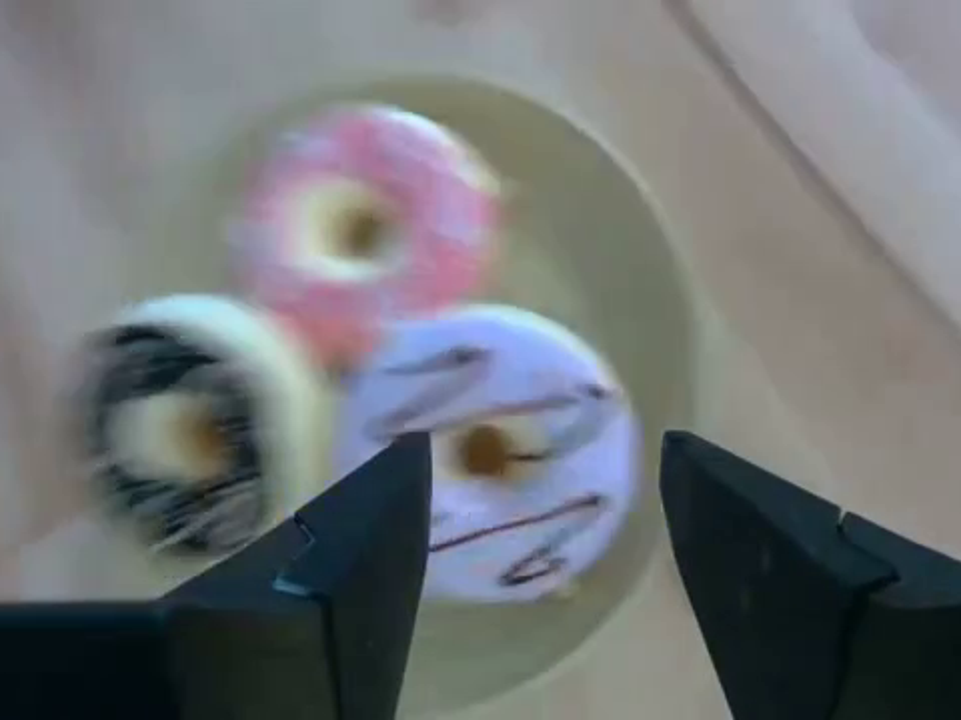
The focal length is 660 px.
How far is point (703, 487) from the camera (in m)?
0.09
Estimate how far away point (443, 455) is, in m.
0.17
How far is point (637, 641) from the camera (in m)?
0.20
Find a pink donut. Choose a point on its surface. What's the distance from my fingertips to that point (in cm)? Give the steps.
Where the fingertips would meet: pixel (560, 467), depth ≈ 10.9 cm
Pink donut: pixel (373, 201), depth ≈ 20.2 cm
Forward = object depth - fingertip depth = 20.2 - 10.9 = 9.3 cm
Right of the fingertips ≈ -4.9 cm
Down from the fingertips ≈ -6.7 cm
Straight-line distance = √(forward² + right² + down²) = √(9.3² + (-4.9)² + (-6.7)²) = 12.5 cm
